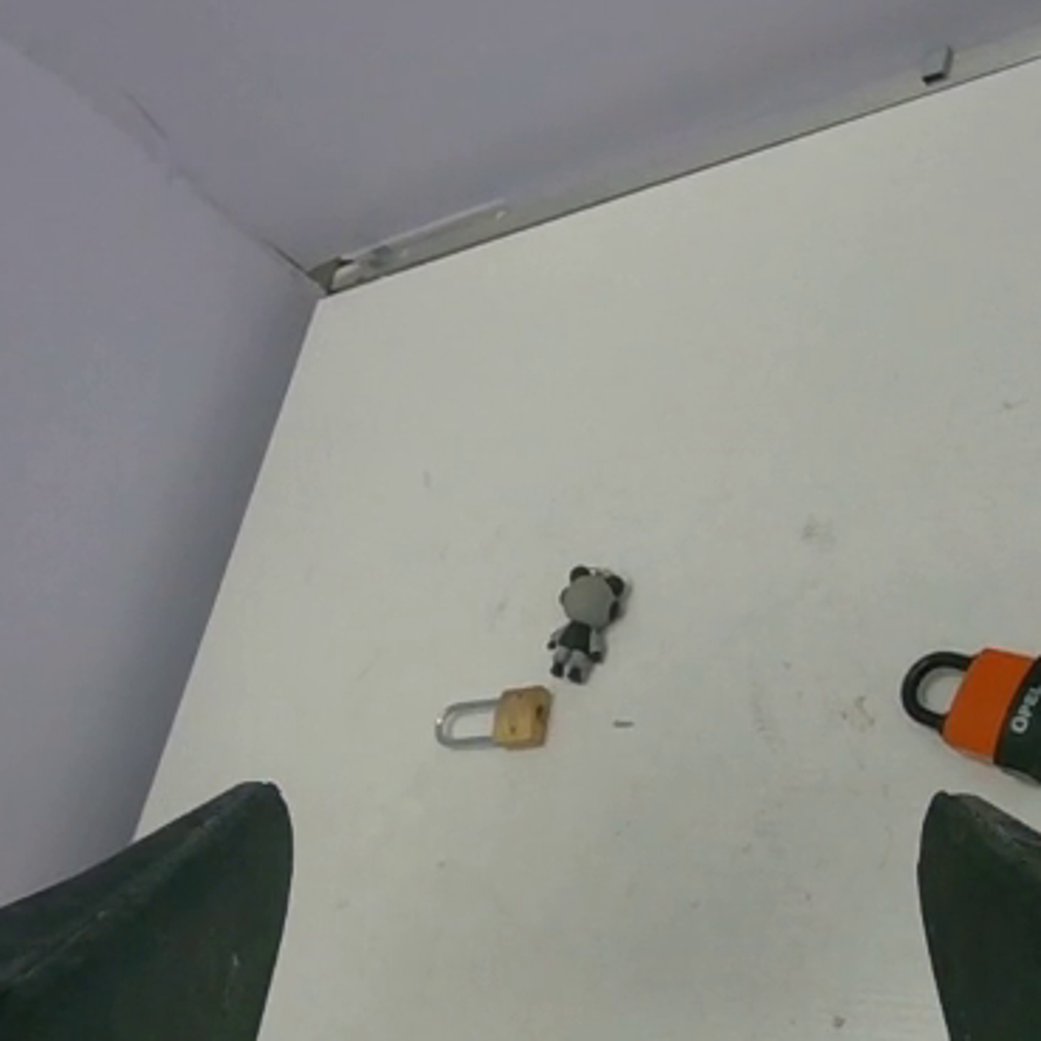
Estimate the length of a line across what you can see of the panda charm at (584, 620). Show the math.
Physical size: about 5.8 cm
Edges: (561, 678), (604, 571)
Size in pixels = sqrt((604 - 561)^2 + (678 - 571)^2) = 115 px
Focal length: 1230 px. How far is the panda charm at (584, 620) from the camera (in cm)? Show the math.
Depth = focal length * physical size / size in pixels = 1230 * 5.8 / 115 = 62.0 cm
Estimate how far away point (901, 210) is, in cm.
62.1
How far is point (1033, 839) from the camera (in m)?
0.124
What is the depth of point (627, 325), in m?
0.714
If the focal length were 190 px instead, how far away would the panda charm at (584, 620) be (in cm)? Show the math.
Depth = focal length * physical size / size in pixels = 190 * 5.8 / 115 = 9.6 cm
